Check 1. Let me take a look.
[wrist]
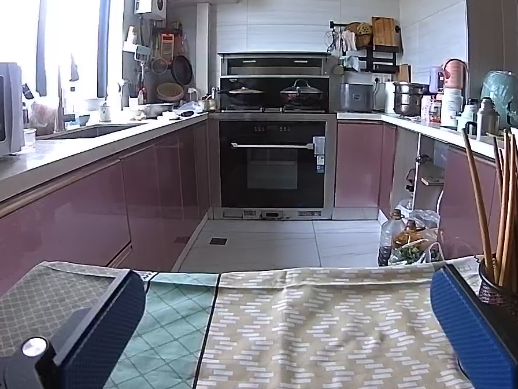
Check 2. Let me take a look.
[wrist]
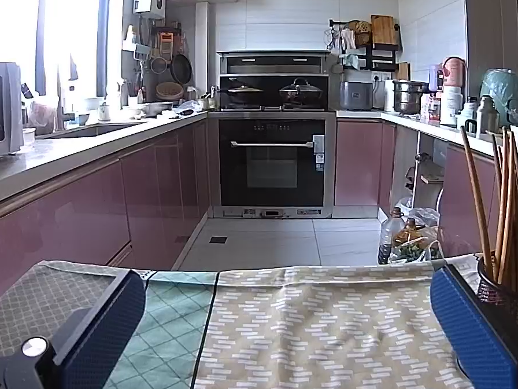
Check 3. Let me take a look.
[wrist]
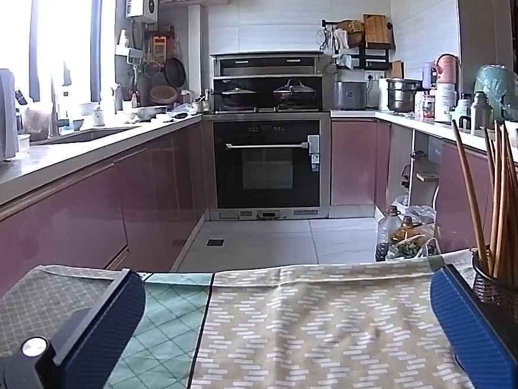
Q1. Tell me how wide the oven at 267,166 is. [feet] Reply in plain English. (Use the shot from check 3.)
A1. 2.8 ft

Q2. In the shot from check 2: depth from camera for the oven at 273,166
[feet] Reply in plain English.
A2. Depth: 8.4 ft.

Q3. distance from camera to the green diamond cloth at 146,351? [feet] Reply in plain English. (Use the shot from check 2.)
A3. Roughly 0.9 ft from the viewpoint.

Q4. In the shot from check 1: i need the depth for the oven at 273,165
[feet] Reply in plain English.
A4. About 8.4 ft.

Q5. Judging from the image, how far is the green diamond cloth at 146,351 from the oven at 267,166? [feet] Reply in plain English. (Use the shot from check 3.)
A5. My estimate is 7.5 ft.

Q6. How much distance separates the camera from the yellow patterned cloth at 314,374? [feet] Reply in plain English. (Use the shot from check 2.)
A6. That's 0.9 ft.

